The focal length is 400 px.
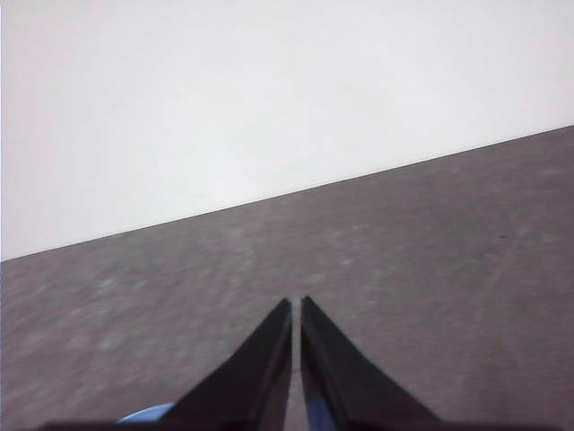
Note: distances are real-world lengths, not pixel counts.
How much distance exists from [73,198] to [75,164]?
81 millimetres

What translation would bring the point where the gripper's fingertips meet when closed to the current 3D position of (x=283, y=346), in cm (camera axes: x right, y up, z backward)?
(-0.3, -0.2, 2.7)

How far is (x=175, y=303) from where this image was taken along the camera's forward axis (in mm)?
558

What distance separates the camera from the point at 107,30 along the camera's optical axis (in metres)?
0.681

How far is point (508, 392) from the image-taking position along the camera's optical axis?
1.011 ft

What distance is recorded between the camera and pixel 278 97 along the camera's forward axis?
0.704 m

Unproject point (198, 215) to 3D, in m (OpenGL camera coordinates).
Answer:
(-0.197, -0.002, -0.833)

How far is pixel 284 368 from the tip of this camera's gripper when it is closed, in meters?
0.023

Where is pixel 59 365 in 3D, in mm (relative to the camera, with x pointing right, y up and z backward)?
(-294, -189, -510)

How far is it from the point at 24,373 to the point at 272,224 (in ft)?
1.303

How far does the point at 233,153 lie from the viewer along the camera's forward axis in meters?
0.761

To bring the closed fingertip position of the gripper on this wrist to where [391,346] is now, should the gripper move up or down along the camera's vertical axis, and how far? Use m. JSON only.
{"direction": "down", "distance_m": 0.095}

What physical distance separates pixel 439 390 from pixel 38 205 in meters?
0.863

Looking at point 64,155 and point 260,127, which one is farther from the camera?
point 64,155

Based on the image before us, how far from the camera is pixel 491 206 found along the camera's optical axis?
54.3 centimetres

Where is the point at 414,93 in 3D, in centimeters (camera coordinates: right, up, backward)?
(20.2, 20.1, -67.8)

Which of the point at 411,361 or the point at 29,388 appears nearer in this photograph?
the point at 411,361

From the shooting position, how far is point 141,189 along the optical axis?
2.686 ft

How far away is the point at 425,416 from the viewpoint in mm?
68

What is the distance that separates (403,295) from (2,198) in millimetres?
860

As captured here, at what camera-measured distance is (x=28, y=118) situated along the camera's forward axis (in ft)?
2.531

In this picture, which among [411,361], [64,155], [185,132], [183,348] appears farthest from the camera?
[64,155]

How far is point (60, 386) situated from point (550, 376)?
500 millimetres

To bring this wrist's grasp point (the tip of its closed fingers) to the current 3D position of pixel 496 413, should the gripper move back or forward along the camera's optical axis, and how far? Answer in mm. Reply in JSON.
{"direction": "forward", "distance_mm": 175}

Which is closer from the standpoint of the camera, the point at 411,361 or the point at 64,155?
the point at 411,361

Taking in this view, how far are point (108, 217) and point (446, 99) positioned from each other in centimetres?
70.1

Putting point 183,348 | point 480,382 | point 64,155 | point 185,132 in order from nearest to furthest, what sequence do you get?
1. point 480,382
2. point 183,348
3. point 185,132
4. point 64,155
